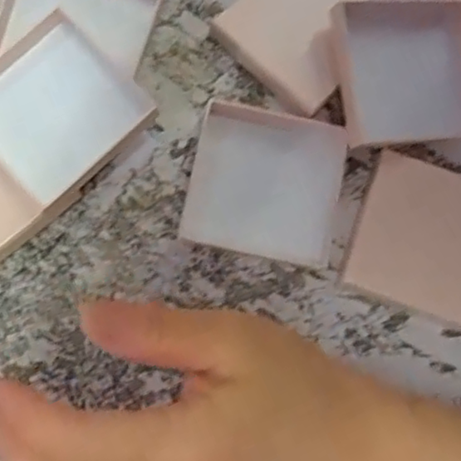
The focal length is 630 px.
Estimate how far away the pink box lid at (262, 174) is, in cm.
32.5
